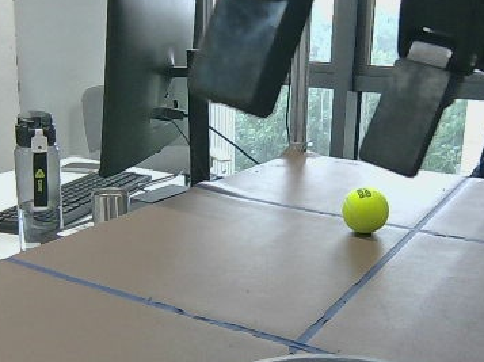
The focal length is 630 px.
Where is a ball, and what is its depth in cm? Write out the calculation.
Pixel: (366, 205)
Edges: (342, 210), (388, 210)
Size in the image = 388 - 342 = 46 px
True size ≈ 6.5 cm
Depth = focal length * true size / size in the image = 630 * 6.5 / 46 = 89.0 cm
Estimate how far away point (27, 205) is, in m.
1.00
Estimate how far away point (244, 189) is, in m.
1.13
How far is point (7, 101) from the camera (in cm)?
222.8
